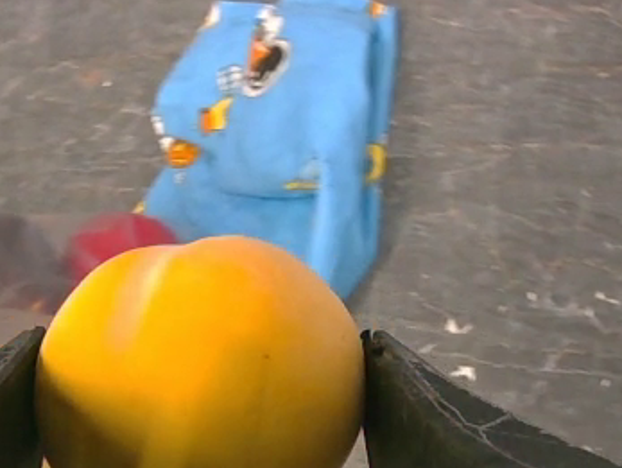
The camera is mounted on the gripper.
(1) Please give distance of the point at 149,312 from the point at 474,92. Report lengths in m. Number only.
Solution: 0.348
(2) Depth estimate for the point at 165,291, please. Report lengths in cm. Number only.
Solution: 11.6
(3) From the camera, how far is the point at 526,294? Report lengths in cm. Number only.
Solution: 37.6
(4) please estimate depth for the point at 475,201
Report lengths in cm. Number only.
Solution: 40.2
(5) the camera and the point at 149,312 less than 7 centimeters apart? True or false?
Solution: false
